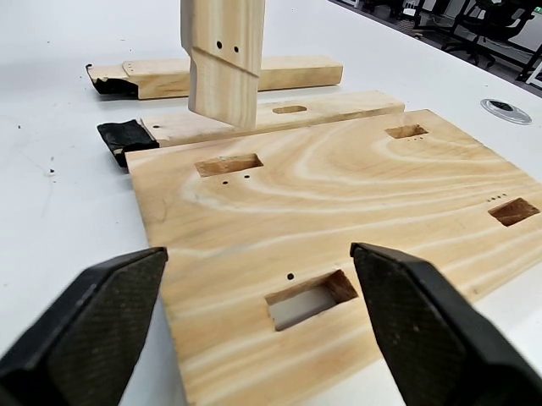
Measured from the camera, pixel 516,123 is 292mm away.
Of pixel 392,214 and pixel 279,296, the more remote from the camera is pixel 392,214.
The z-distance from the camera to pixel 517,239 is 141mm.
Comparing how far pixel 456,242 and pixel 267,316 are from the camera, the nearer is pixel 267,316.
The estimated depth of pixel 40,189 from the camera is 147mm.
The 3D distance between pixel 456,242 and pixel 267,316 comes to 110mm.
